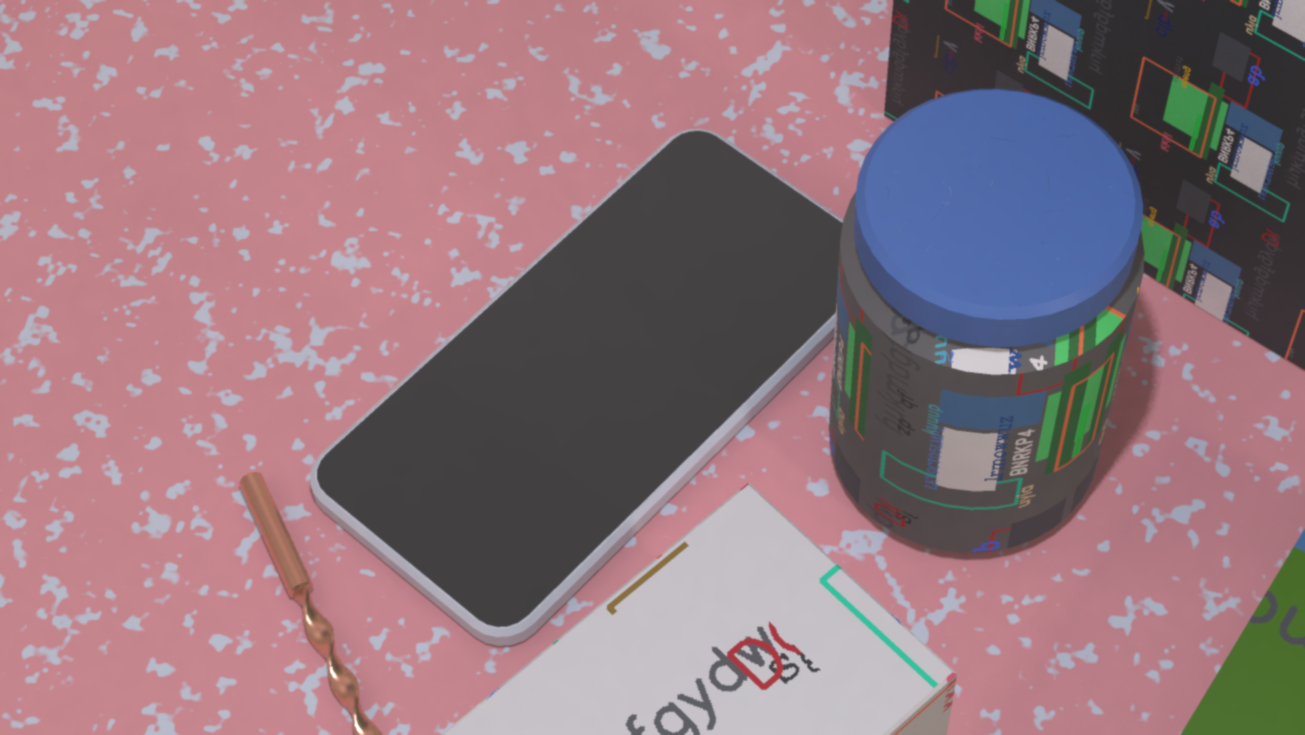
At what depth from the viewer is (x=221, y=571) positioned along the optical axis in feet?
2.115

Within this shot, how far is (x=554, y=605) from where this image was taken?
63.1 centimetres

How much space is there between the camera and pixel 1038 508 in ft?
2.042

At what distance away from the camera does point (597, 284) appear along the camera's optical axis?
0.679 meters

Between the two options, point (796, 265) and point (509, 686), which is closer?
point (509, 686)

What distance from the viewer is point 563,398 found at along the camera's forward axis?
2.166 feet

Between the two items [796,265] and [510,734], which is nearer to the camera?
[510,734]

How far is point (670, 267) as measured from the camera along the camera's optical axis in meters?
0.682

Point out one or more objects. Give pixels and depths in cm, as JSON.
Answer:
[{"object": "phone", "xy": [590, 387], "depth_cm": 66.2}]

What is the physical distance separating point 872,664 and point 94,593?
8.46 inches

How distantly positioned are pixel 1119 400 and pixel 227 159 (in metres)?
0.260

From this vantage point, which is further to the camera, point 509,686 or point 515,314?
point 515,314

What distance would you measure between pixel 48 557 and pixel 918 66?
268mm

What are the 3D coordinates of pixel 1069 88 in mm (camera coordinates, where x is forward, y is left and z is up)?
(650, -108, 72)

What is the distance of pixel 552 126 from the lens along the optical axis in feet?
2.360

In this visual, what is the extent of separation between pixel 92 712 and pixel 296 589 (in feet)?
0.192

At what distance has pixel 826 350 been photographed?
2.217ft

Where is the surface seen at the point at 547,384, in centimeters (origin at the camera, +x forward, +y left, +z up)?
(66.3, 2.8, -0.5)
